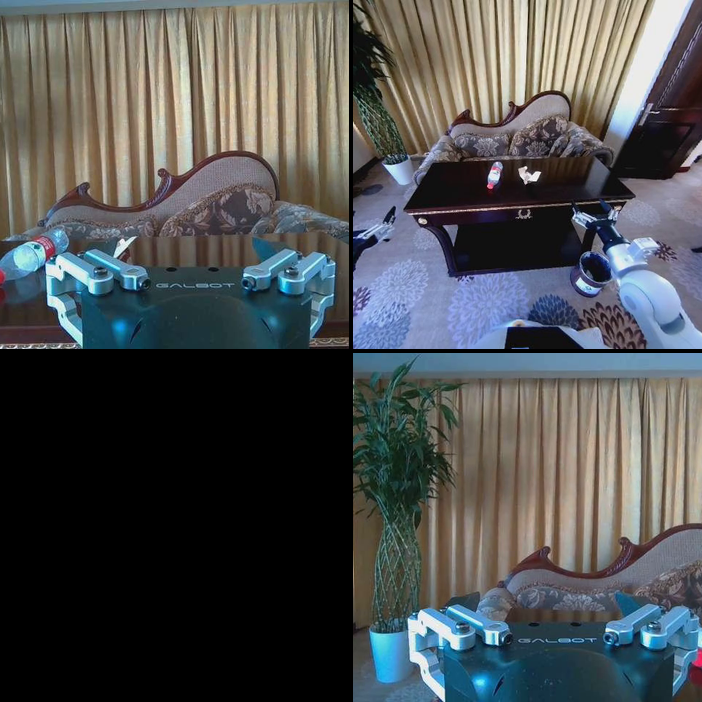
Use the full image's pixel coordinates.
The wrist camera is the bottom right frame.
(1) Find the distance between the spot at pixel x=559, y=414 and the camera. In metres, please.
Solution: 2.555 m
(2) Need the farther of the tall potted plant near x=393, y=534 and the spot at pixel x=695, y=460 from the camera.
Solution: The spot at pixel x=695, y=460
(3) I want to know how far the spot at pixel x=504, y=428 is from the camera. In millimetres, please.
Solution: 2587 mm
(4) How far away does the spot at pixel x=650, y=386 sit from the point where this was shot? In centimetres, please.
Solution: 251.1 cm
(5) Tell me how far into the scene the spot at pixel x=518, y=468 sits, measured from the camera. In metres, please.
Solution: 2.592 m
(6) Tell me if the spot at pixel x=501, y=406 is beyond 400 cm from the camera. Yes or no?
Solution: No
